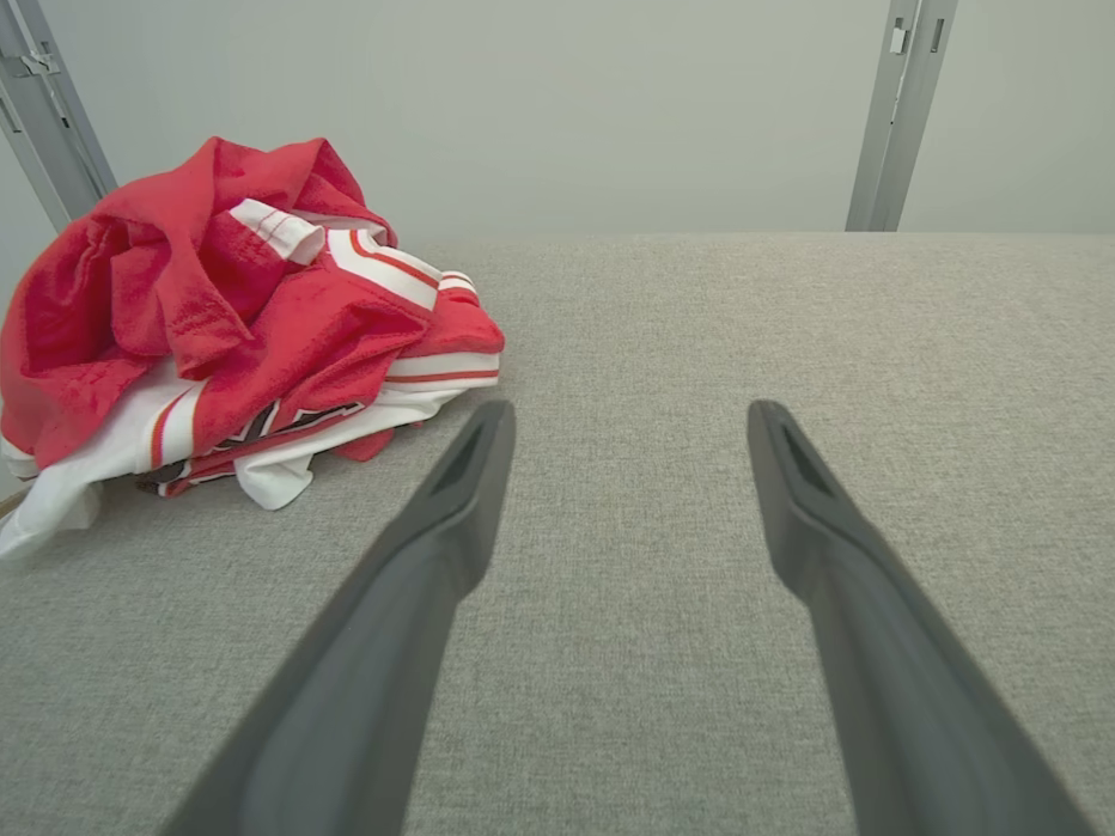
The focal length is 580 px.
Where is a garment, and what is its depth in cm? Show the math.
Pixel: (231, 323)
Edge pixels: (110, 194), (284, 505)
Size in pixels = √((284 − 110)² + (505 − 194)²) = 356 px
Real size ≈ 14.4 cm
Depth = focal length × real size ÷ size in pixels = 580 × 14.4 ÷ 356 = 23.5 cm
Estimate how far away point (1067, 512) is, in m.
0.23
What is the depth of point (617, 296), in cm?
37.1
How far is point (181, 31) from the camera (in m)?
0.64
